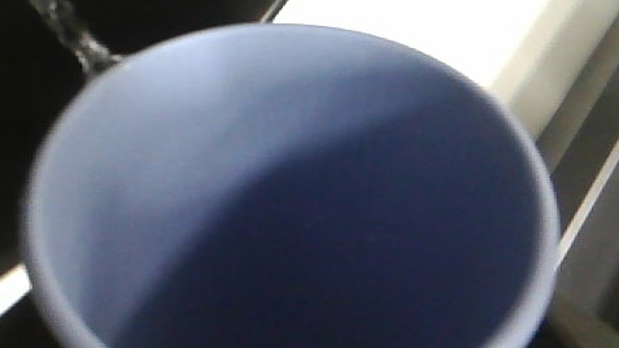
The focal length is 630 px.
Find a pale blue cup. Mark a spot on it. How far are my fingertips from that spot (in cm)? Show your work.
Where the fingertips would meet: at (291, 300), depth: about 11.7 cm
Pale blue cup: at (296, 234), depth: about 16.2 cm
Ahead = object depth - fingertip depth = 16.2 - 11.7 = 4.5 cm
Right of the fingertips: about 0.1 cm
Down from the fingertips: about -0.5 cm
Straight-line distance = sqrt(ahead^2 + right^2 + down^2) = sqrt(4.5^2 + 0.1^2 + (-0.5)^2) = 4.5 cm
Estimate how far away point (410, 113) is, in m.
0.14
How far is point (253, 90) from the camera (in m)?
0.14
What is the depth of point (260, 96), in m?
0.15
